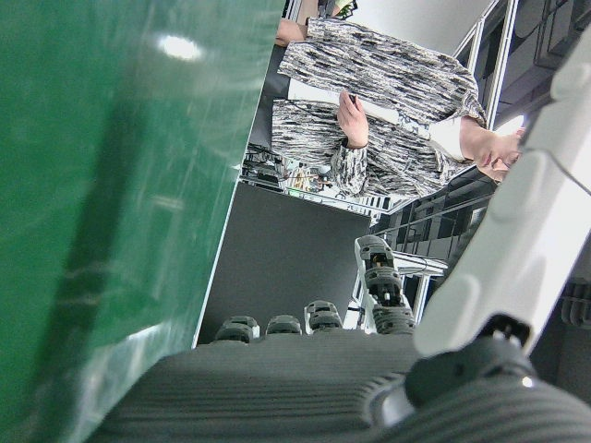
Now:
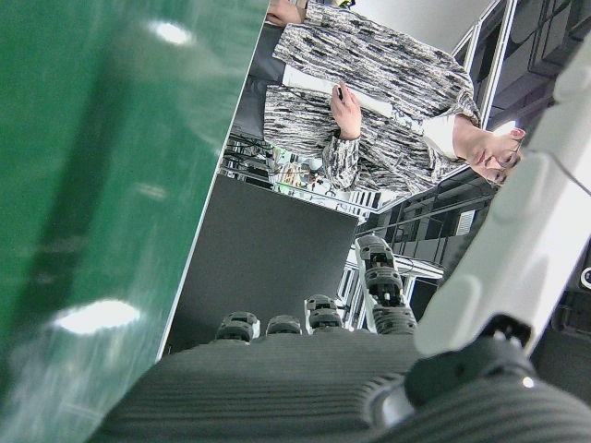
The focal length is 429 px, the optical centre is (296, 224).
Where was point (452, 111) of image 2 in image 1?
[458, 114]
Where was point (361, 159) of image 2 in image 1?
[369, 165]
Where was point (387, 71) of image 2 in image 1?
[391, 78]
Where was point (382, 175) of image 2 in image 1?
[391, 180]
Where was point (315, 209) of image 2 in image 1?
[326, 211]
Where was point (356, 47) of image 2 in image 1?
[360, 57]
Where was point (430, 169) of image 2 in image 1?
[438, 172]
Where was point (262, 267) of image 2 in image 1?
[280, 269]
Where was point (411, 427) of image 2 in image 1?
on the gripper
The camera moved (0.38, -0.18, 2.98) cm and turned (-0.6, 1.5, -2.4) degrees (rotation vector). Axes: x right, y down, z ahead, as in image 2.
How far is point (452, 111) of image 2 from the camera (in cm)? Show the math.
Same point in image 1: (458, 114)
Lens distortion: small
Without the rotation = (458, 114) rotated by (0.6, -1.5, 2.4) degrees = (450, 117)
Parallax in y = 117 − 111 = 6 px, too small to triangulate
Depth ≈ 137.2 cm
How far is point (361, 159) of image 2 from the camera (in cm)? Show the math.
Same point in image 1: (369, 165)
Lens distortion: small
Without the rotation = (369, 165) rotated by (0.6, -1.5, 2.4) degrees = (360, 164)
Parallax in y = 164 − 159 = 5 px, too small to triangulate
Depth ≈ 142.2 cm
